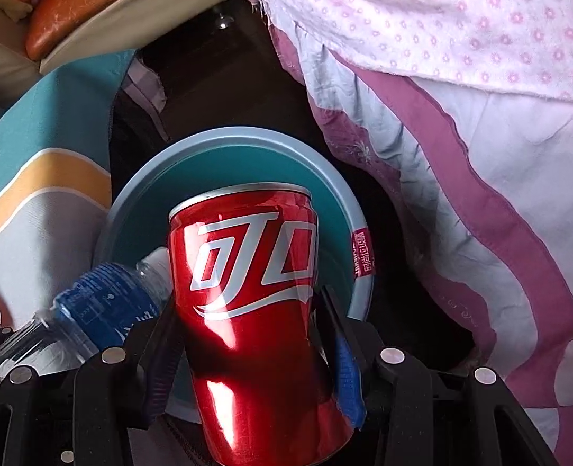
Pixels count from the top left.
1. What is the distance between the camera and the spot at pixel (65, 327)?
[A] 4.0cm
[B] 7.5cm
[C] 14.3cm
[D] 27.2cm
[C]
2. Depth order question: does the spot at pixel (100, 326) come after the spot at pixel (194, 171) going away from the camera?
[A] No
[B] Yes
[A]
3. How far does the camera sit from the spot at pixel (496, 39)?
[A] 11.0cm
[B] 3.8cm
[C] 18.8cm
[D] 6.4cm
[A]
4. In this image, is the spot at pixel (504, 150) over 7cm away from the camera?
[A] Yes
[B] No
[A]
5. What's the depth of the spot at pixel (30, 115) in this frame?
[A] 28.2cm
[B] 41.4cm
[A]
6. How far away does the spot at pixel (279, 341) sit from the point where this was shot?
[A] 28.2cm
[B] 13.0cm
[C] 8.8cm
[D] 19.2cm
[C]
